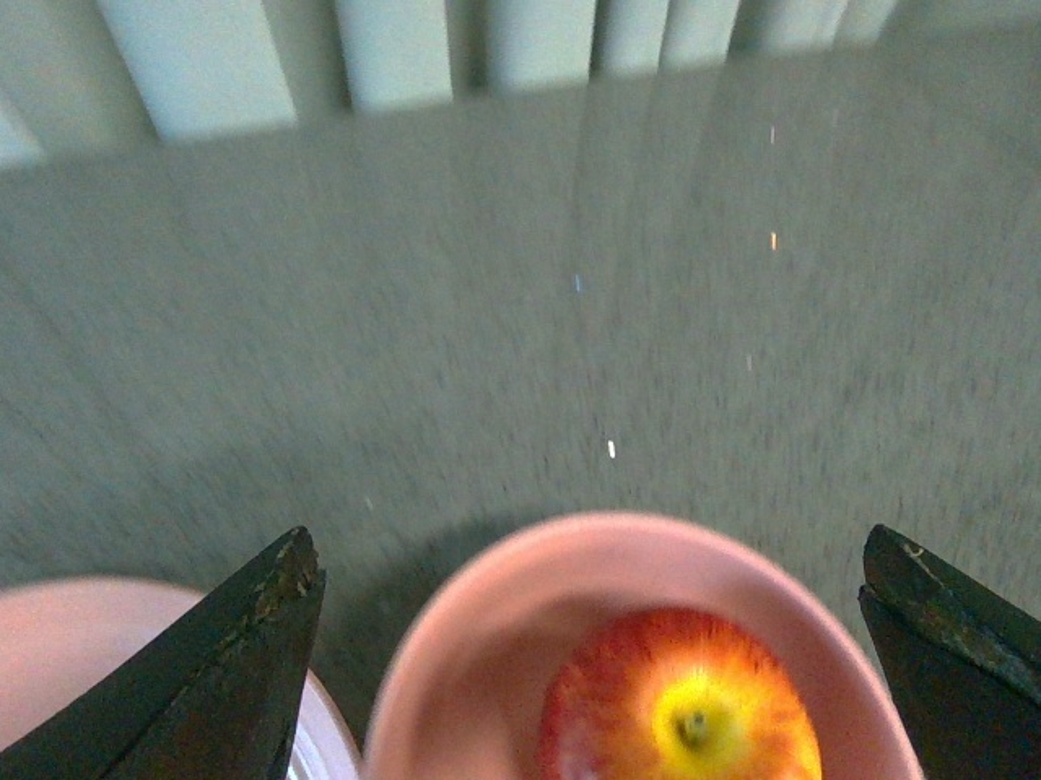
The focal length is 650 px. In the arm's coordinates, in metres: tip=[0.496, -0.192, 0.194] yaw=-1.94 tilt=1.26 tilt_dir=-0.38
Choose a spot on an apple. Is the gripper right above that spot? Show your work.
Apple: at (670, 694)
Going straight down, the gripper lands at: (531, 712)
Offset right in the image: about 0.032 m
Offset up in the image: about 0.000 m
Image right, in the arm's axes = (cos(yaw), sin(yaw)) = (cos(-1.94), sin(-1.94)) = (-0.361, -0.933)
Image up, in the arm's axes = (-sin(yaw), cos(yaw)) = (0.933, -0.361)
Move = offset right * image right + offset up * image up = 0.032 * (-0.361, -0.933) + 0.000 * (0.933, -0.361) = (-0.012, -0.030) m
New position = tip + move = (0.496, -0.192) + (-0.012, -0.030) = (0.484, -0.222) m
Length of the move = sqrt((-0.012)^2 + (-0.030)^2) = 0.032 m
Lined up (within 0.02 m)? 0.032 >= 0.02, so no
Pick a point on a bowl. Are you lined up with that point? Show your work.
Bowl: at (457, 710)
Going straight down, the gripper lands at: (531, 712)
Offset right in the image: about -0.019 m
Offset up in the image: about 0.009 m
Image right, in the arm's axes = (cos(yaw), sin(yaw)) = (cos(-1.94), sin(-1.94)) = (-0.361, -0.933)
Image up, in the arm's axes = (-sin(yaw), cos(yaw)) = (0.933, -0.361)
Move = offset right * image right + offset up * image up = -0.019 * (-0.361, -0.933) + 0.009 * (0.933, -0.361) = (0.015, 0.014) m
New position = tip + move = (0.496, -0.192) + (0.015, 0.014) = (0.511, -0.178) m
Length of the move = sqrt(0.015^2 + 0.014^2) = 0.021 m
Lined up (within 0.02 m)? 0.021 >= 0.02, so no
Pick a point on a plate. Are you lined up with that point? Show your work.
Plate: at (67, 629)
Going straight down, the gripper lands at: (531, 712)
Offset right in the image: about -0.139 m
Offset up in the image: about 0.026 m
Image right, in the arm's axes = (cos(yaw), sin(yaw)) = (cos(-1.94), sin(-1.94)) = (-0.361, -0.933)
Image up, in the arm's axes = (-sin(yaw), cos(yaw)) = (0.933, -0.361)
Move = offset right * image right + offset up * image up = -0.139 * (-0.361, -0.933) + 0.026 * (0.933, -0.361) = (0.074, 0.120) m
New position = tip + move = (0.496, -0.192) + (0.074, 0.120) = (0.570, -0.072) m
Length of the move = sqrt(0.074^2 + 0.120^2) = 0.141 m
Lined up (within 0.02 m)? 0.141 >= 0.02, so no
